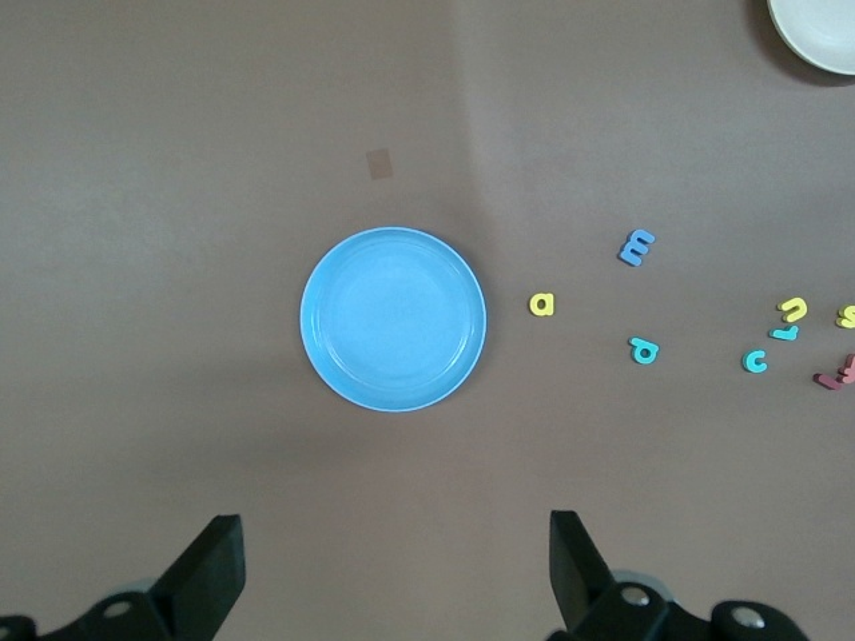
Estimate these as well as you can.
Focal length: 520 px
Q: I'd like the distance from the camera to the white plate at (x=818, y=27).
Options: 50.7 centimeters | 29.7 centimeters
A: 50.7 centimeters
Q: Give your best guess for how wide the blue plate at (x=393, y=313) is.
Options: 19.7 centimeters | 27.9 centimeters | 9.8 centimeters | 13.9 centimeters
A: 19.7 centimeters
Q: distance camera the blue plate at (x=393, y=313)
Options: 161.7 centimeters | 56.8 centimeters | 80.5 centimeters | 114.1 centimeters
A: 56.8 centimeters
